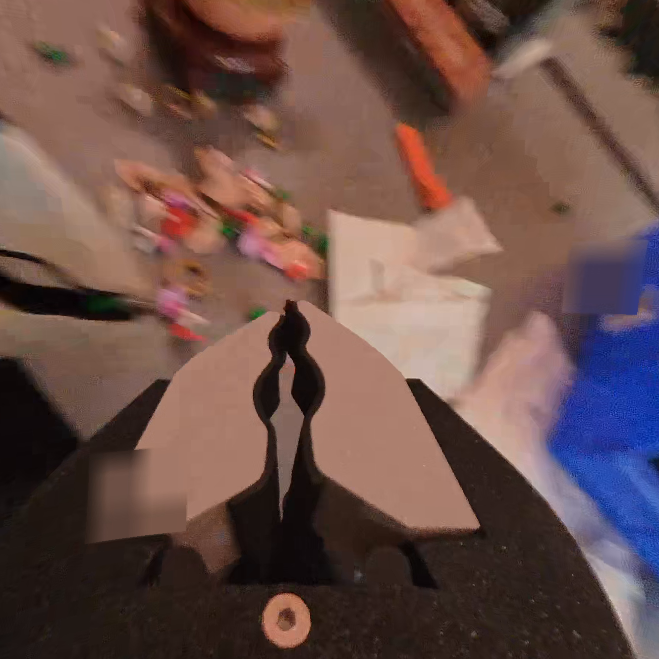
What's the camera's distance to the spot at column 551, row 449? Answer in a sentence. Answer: The spot at column 551, row 449 lies at roughly 26.5 centimeters from the camera.
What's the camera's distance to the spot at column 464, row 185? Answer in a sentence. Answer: The spot at column 464, row 185 lies at roughly 33.2 centimeters from the camera.
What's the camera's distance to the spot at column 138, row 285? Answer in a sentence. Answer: The spot at column 138, row 285 lies at roughly 11.6 centimeters from the camera.
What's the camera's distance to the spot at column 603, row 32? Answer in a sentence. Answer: The spot at column 603, row 32 lies at roughly 212.3 centimeters from the camera.
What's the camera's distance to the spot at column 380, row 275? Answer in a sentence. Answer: The spot at column 380, row 275 lies at roughly 22.5 centimeters from the camera.
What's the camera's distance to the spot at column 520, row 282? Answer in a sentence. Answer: The spot at column 520, row 282 lies at roughly 32.5 centimeters from the camera.
